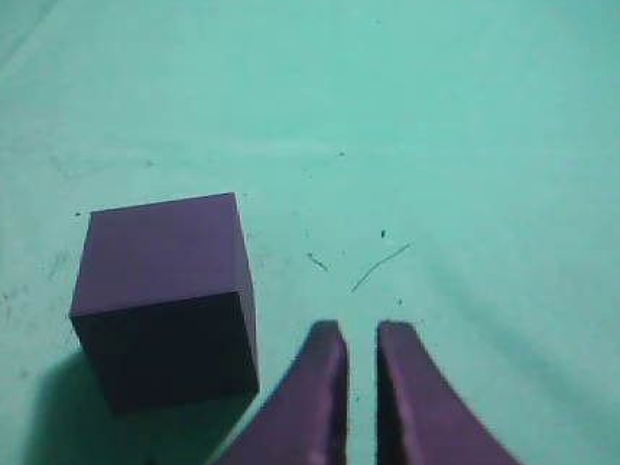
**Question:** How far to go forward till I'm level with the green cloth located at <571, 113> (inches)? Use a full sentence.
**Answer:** The forward distance from the fingertips along the approach axis to the green cloth located at <571, 113> is 11.1 inches.

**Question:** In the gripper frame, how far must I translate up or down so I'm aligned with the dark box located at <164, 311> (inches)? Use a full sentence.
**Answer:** For the arm to point straight at the dark box located at <164, 311>, its up/down shift in the gripper's own frame is 2.7 inches down.

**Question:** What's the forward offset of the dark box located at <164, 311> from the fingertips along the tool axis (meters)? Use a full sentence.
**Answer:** Along where the gripper points, the separation between its tips and the dark box located at <164, 311> is 0.097 meters.

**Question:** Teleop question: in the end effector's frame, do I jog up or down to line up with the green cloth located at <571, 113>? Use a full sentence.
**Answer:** To aim directly at the green cloth located at <571, 113>, the end effector must shift, in its own frame, down.

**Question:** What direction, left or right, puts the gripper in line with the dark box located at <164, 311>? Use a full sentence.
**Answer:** Relative to my fingers, the dark box located at <164, 311> is on my left.

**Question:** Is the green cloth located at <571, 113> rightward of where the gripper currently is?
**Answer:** yes

